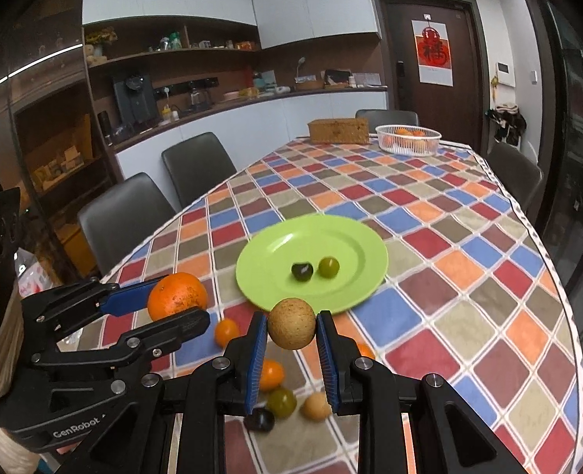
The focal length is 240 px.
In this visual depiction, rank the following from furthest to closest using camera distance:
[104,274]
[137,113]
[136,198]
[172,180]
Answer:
[137,113], [172,180], [136,198], [104,274]

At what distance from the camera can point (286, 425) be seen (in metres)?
0.171

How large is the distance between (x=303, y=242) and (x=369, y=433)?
0.354 metres

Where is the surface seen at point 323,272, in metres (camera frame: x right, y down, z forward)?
(0.043, 0.048, 0.316)

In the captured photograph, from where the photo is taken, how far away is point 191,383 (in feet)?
0.201

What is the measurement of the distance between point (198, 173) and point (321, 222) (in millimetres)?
919

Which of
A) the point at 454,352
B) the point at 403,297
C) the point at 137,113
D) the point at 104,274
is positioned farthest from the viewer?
the point at 137,113

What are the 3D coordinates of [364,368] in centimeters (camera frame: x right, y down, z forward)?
(2.5, 4.5, 7.1)

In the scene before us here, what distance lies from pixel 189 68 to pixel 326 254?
1904 mm

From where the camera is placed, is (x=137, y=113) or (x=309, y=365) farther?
(x=137, y=113)

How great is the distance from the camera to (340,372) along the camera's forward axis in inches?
2.76

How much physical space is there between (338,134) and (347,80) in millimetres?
1276

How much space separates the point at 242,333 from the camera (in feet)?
0.888

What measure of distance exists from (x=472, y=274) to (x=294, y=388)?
29.1 cm

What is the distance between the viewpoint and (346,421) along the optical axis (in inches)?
6.55

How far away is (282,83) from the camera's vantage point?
80.55 inches

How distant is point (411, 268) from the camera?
31.3 centimetres

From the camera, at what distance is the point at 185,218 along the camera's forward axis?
1.895 ft

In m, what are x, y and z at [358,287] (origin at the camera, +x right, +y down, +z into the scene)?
(0.083, 0.062, 0.284)

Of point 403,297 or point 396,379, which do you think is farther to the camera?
point 403,297

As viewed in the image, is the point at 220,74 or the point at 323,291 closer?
the point at 323,291

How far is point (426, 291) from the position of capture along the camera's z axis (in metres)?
0.274

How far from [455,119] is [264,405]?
254.5 centimetres
